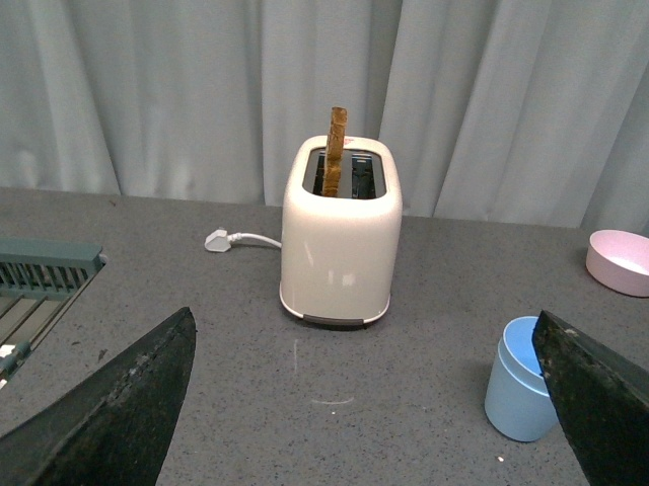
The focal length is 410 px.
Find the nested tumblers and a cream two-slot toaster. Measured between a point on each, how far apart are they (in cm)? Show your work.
Nested tumblers: at (524, 380), depth ≈ 34.3 cm
Cream two-slot toaster: at (342, 244), depth ≈ 42.1 cm
Offset in the image plane ≈ 19.2 cm
Depth offset = 42.1 − 34.3 = 7.8 cm
Straight-line distance = √(offset in the image plane² + depth offset²) = √(19.2² + 7.8²) = 20.7 cm
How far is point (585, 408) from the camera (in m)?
0.08
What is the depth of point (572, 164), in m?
0.66
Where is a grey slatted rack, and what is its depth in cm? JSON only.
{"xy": [40, 278], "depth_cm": 60.8}
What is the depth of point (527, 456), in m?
0.37
